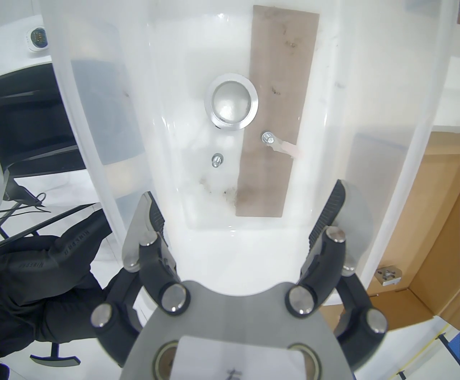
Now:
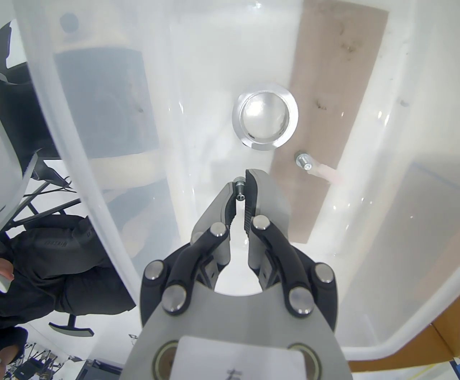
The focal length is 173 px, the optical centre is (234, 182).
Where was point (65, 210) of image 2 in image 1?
[38, 231]
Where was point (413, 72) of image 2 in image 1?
[344, 59]
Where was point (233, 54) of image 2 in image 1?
[201, 52]
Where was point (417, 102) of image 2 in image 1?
[351, 84]
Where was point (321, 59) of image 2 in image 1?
[271, 54]
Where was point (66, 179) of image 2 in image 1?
[38, 197]
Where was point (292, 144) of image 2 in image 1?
[257, 125]
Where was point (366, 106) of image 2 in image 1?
[311, 90]
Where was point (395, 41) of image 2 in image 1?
[327, 36]
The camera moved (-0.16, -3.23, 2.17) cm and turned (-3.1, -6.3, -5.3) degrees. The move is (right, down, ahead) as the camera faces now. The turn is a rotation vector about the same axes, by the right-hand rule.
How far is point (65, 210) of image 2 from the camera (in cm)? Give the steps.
Same point in image 1: (38, 231)
Lens distortion: too large to triangulate
Depth ≈ 77.4 cm
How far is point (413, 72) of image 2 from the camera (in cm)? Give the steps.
Same point in image 1: (344, 59)
Lens distortion: too large to triangulate
Depth ≈ 12.0 cm
